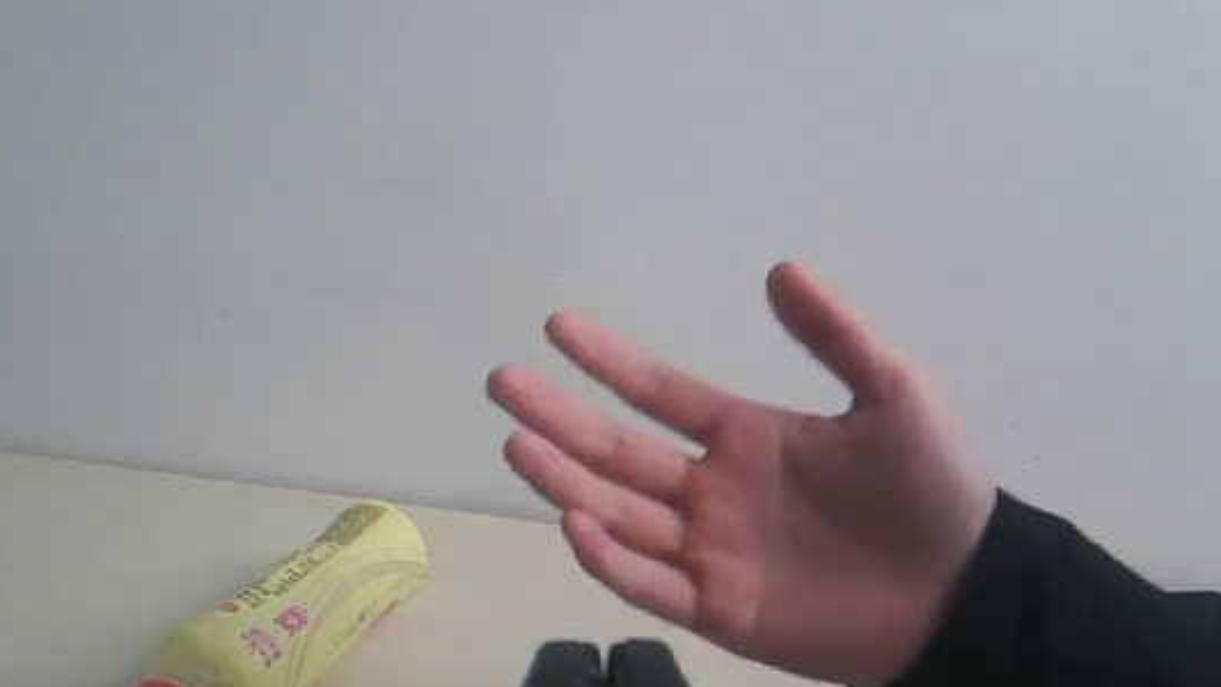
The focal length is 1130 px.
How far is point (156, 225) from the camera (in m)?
0.752
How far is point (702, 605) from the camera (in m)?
0.326
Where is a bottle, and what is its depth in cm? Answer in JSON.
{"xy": [230, 669], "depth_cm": 51.5}
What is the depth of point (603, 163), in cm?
67.4
